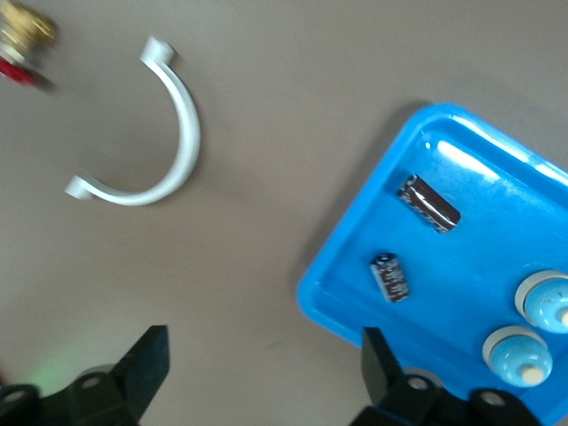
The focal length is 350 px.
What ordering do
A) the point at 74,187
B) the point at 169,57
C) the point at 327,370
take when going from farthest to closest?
the point at 327,370 > the point at 74,187 > the point at 169,57

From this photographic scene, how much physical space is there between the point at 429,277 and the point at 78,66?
1.477 ft

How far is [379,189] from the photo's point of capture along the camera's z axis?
0.335 meters

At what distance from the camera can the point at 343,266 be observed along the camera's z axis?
15.54 inches

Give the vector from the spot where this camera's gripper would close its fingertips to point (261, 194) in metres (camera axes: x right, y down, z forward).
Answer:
(-0.018, -0.087, 0.220)

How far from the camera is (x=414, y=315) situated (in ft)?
1.314

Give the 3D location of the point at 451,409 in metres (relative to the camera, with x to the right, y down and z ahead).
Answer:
(0.049, 0.057, 0.101)

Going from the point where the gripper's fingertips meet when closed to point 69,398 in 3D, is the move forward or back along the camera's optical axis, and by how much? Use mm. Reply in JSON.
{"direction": "back", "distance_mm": 65}

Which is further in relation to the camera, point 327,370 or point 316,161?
point 327,370

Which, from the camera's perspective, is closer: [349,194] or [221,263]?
[349,194]

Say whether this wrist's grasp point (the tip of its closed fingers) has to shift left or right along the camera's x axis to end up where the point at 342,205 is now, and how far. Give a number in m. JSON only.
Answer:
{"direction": "right", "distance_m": 0.071}

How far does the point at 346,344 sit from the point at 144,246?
277 mm

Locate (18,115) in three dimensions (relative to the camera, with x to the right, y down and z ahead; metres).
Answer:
(-0.310, -0.117, 0.394)

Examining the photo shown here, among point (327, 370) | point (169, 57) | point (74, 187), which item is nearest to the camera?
point (169, 57)

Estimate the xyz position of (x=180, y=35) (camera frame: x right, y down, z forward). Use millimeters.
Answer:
(-108, -184, 348)

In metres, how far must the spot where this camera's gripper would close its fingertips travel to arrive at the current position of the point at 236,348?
0.307

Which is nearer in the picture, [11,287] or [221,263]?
[221,263]

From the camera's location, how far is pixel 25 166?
411 mm

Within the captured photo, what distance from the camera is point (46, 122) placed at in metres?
0.392

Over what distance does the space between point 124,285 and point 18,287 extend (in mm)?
158

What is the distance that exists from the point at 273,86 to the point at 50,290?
39.8 cm

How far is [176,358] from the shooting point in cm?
46.3

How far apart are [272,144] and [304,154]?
3.7cm

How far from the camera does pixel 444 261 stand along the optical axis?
378 mm

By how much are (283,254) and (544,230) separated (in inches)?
10.93

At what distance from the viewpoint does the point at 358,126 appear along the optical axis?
35.1 cm

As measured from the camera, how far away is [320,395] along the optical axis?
0.451 meters
